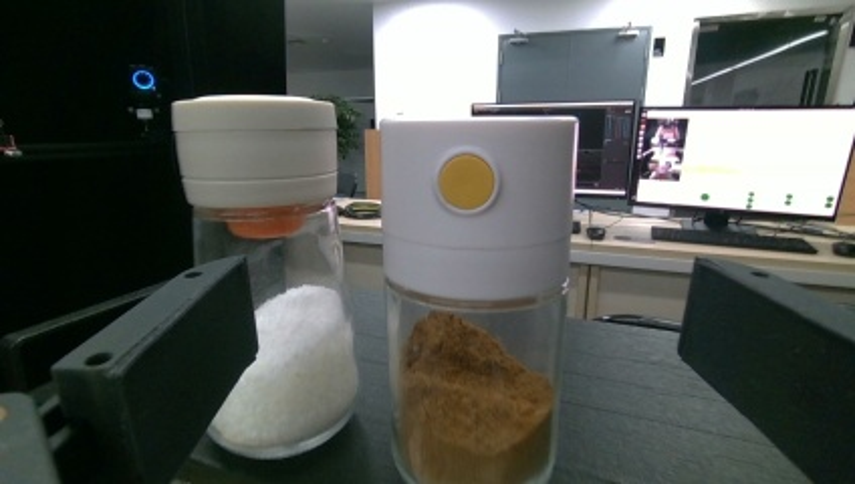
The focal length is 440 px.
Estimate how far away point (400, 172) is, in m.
0.128
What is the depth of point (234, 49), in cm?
145.8
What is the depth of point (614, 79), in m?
3.107
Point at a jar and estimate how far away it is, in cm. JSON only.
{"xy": [476, 172], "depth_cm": 11.8}
